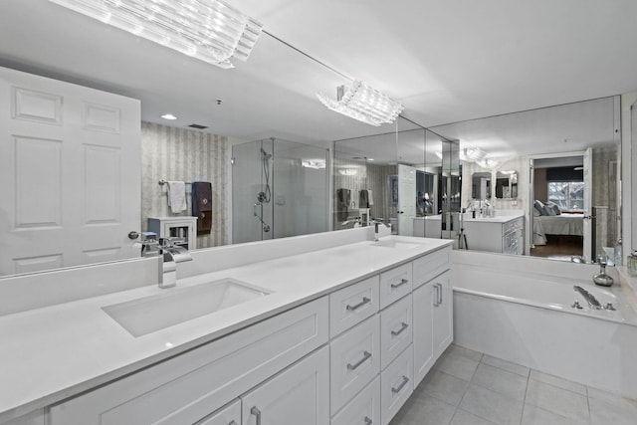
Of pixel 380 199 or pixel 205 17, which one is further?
pixel 380 199

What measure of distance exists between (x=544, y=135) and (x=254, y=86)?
297 cm

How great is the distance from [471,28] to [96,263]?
6.74ft

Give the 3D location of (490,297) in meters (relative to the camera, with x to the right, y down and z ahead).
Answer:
(1.43, 0.70, 2.47)

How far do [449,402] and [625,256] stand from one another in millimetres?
2131

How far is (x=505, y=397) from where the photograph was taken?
193 cm

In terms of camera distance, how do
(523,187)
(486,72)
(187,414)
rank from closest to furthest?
(187,414), (486,72), (523,187)

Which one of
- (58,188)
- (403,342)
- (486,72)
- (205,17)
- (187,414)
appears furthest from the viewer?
(486,72)

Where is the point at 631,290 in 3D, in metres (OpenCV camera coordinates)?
(2.40, 0.59, 2.27)

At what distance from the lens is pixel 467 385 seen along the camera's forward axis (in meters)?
2.06

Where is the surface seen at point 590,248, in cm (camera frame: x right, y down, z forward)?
(256, 34, 280)

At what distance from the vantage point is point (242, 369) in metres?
0.83

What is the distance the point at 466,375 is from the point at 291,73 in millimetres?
2446

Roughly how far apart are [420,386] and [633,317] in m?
1.50

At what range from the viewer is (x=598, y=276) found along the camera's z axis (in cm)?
256

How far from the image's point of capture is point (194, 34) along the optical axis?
4.17 ft

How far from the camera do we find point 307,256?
1.83 metres

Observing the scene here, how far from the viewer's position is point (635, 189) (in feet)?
8.12

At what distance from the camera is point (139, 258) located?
1153 mm

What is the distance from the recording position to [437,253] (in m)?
2.17

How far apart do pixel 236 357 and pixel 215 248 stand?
2.23 ft

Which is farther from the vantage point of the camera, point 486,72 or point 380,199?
point 380,199

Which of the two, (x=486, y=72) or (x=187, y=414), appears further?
(x=486, y=72)
